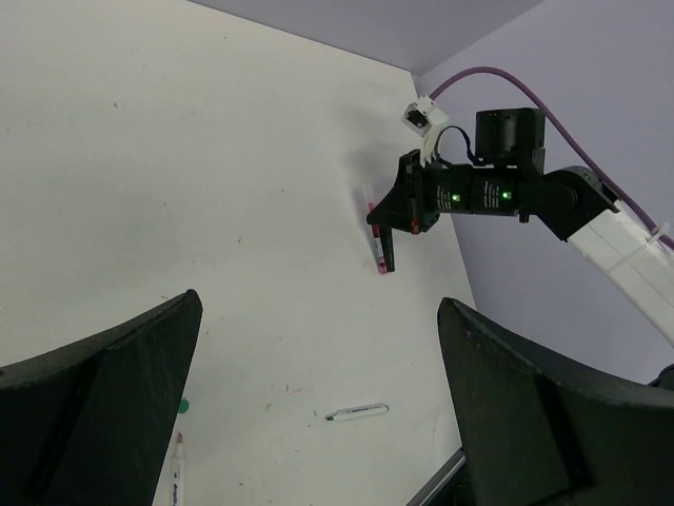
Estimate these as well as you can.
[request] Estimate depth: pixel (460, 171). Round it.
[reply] around 49cm
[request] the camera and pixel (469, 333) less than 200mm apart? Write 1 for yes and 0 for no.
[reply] 1
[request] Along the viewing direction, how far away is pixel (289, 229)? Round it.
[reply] around 53cm
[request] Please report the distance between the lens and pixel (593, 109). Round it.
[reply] around 69cm
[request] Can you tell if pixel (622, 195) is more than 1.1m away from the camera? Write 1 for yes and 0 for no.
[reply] 0
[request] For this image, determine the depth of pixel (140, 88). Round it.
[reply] around 43cm
